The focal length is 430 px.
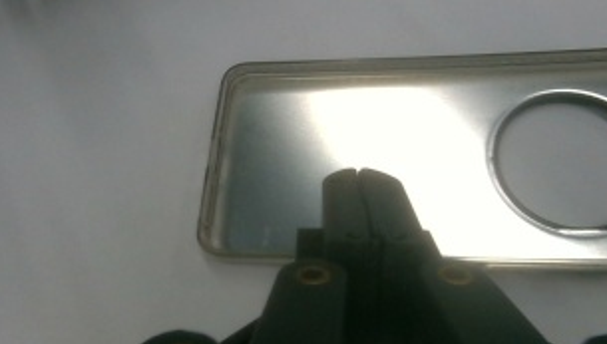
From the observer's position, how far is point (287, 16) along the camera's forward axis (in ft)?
0.632

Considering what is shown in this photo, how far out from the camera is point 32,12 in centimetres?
21.5

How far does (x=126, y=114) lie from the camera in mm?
186

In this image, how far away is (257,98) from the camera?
0.180 m

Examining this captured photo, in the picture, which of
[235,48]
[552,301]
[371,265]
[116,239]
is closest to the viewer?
[371,265]

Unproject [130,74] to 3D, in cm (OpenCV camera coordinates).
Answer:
(-7.6, -4.3, 19.4)

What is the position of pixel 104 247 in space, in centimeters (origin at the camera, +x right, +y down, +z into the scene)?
(-7.5, 2.9, 16.6)

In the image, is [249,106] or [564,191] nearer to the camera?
[564,191]

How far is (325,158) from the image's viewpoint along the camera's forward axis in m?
0.166

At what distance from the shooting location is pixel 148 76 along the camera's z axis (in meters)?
0.192

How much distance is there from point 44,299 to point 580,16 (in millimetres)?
236

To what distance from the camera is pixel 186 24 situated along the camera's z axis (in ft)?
0.653

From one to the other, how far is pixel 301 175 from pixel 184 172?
0.047 metres

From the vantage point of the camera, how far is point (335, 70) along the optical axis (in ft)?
0.587

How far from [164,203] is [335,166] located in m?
0.068

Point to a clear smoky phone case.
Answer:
(295, 134)

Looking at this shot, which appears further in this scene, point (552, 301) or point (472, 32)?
point (472, 32)

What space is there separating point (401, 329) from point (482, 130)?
0.109 m
